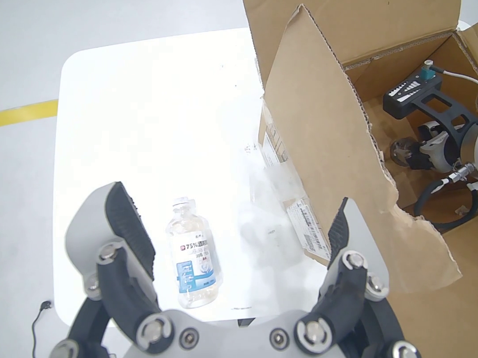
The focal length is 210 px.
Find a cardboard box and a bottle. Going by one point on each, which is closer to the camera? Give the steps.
Cardboard box: at (387, 14), depth: about 24.7 cm
Bottle: at (189, 246), depth: about 33.8 cm
Comparison: 24.7 < 33.8
Answer: cardboard box
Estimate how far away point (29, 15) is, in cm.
125.8
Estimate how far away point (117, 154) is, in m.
0.432
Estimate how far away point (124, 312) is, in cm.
6.8
